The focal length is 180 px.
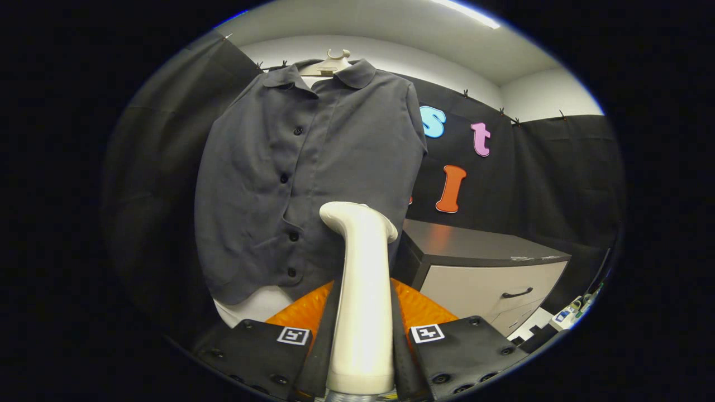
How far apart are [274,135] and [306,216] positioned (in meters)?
0.187

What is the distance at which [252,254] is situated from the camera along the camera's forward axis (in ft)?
0.938

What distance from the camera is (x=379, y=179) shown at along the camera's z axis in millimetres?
304

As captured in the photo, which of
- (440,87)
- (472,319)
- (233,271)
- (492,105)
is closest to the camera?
(472,319)

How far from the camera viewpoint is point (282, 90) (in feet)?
0.931

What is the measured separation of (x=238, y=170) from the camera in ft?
0.919

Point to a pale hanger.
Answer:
(329, 64)

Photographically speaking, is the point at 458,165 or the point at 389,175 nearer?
the point at 389,175

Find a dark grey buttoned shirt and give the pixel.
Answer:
(313, 173)

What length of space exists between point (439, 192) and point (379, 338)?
112.0cm

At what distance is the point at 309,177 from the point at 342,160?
64 millimetres

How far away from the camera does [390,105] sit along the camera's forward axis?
31.2cm

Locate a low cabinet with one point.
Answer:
(486, 268)

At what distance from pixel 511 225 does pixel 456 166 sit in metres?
0.713

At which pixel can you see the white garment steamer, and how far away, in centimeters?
[362,290], 10.2 centimeters

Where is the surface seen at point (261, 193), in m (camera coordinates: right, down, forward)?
(-0.182, -0.031, 0.291)

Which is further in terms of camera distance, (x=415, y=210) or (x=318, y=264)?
(x=415, y=210)

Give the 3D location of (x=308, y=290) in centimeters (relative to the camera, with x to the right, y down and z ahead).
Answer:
(-10.2, 17.3, 29.6)

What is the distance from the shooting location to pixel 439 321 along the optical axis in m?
0.077

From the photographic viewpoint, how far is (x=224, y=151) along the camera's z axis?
269 mm

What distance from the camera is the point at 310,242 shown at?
0.294m
